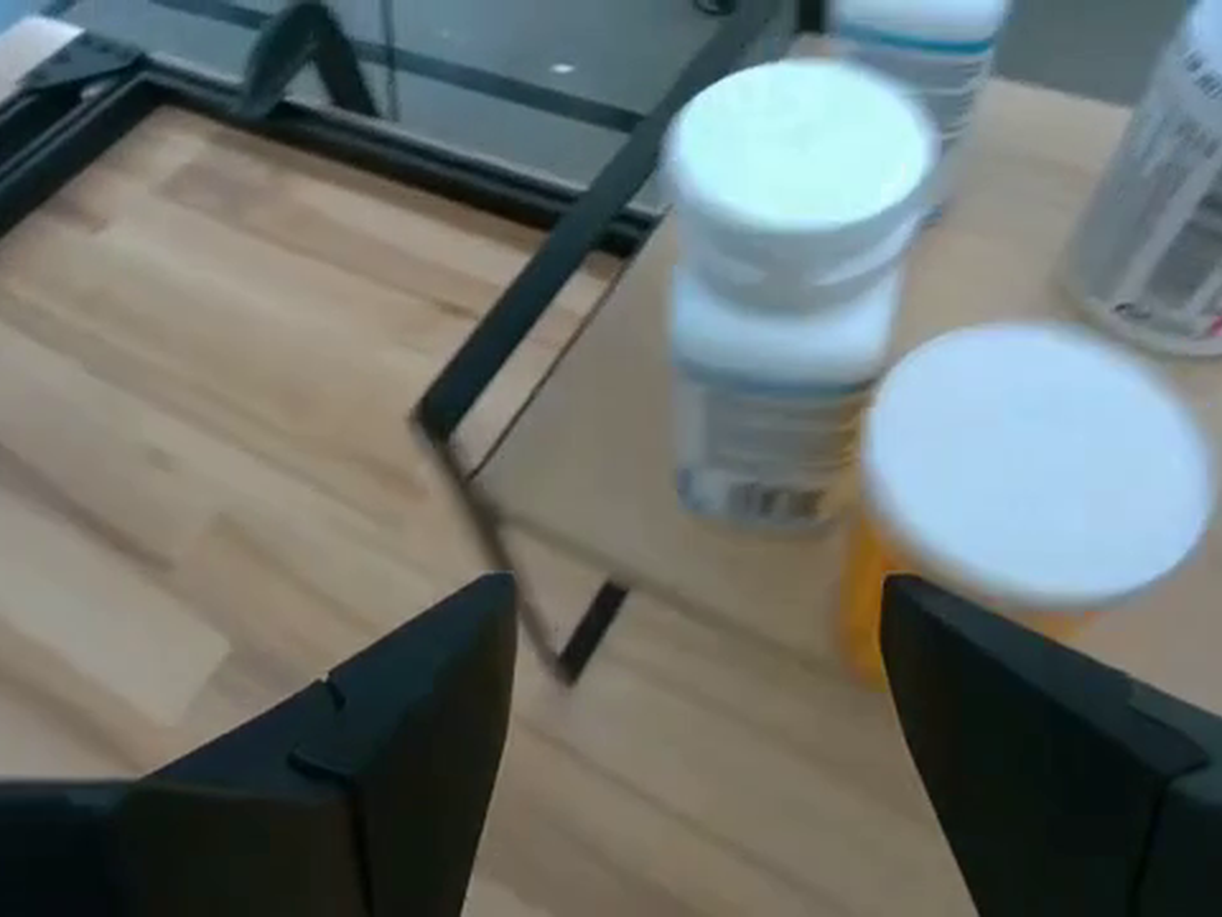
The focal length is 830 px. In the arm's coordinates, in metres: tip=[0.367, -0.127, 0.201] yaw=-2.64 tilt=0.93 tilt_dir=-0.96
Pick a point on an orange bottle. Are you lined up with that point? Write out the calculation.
Orange bottle: at (1019, 497)
Spot straight below the gripper: (744, 843)
Error right in the image ~ 0.043 m
Error up in the image ~ 0.013 m
Image right, in the arm's axes = (cos(yaw), sin(yaw)) = (cos(-2.64), sin(-2.64)) = (-0.877, -0.481)
Image up, in the arm's axes = (-sin(yaw), cos(yaw)) = (0.481, -0.877)
Move = error right * image right + error up * image up = 0.043 * (-0.877, -0.481) + 0.013 * (0.481, -0.877) = (-0.031, -0.032) m
Target = tip + move = (0.367, -0.127) + (-0.031, -0.032) = (0.336, -0.159) m
Distance to move = sqrt((-0.031)**2 + (-0.032)**2) = 0.045 m
Lined up (within 0.02 m)? 0.045 >= 0.02, so no
